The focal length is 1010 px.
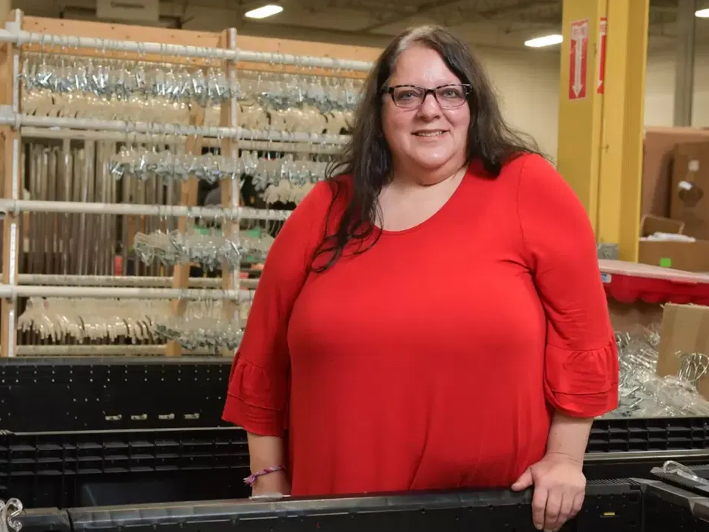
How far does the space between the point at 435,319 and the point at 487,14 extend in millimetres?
15990

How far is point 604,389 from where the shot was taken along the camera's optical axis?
5.30 ft

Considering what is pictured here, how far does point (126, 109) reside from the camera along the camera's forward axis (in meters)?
3.98

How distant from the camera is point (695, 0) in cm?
1292

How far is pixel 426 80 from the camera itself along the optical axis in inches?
64.6

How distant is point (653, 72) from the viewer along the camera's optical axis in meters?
18.2

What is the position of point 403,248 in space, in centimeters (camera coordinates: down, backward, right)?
(-3, -162, 8)

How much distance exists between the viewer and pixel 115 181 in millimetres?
4010

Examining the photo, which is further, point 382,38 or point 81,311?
point 382,38

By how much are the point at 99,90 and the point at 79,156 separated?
609 millimetres

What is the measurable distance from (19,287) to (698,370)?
234 centimetres

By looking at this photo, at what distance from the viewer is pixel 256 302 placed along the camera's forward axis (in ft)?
5.72

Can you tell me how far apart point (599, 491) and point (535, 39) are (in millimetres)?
16997

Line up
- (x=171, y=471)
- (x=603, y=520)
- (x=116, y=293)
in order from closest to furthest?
(x=603, y=520), (x=171, y=471), (x=116, y=293)

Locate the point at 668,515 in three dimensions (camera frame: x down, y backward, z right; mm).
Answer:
(346, -1443, 434)

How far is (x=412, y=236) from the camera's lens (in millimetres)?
1635

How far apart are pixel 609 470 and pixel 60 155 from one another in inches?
119

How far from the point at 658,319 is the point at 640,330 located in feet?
0.34

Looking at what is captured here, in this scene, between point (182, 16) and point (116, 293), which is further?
point (182, 16)

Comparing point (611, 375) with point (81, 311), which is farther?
point (81, 311)

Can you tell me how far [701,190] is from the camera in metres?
7.96

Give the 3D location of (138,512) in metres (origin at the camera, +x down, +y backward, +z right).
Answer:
(0.30, -1.22, -0.27)

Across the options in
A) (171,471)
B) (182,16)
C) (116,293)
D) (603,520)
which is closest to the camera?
(603,520)
